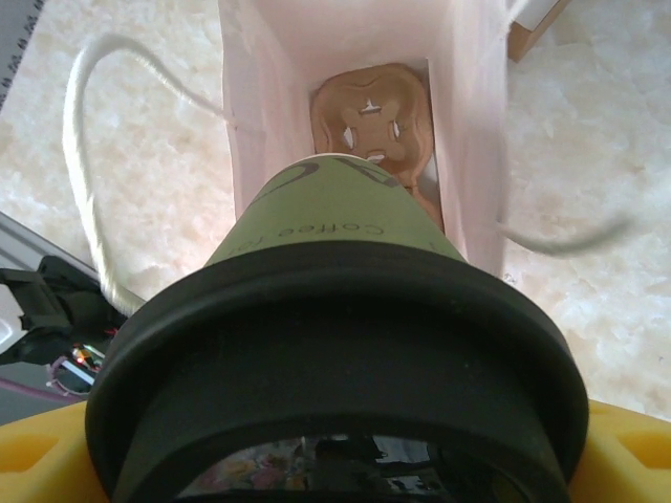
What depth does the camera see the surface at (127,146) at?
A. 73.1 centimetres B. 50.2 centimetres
B.
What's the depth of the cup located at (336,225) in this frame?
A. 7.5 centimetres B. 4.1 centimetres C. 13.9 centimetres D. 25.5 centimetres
A.
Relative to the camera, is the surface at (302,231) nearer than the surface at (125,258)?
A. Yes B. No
A.
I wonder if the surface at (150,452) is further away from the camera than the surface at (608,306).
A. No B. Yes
A.
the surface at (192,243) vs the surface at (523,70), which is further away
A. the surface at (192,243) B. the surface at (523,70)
A.
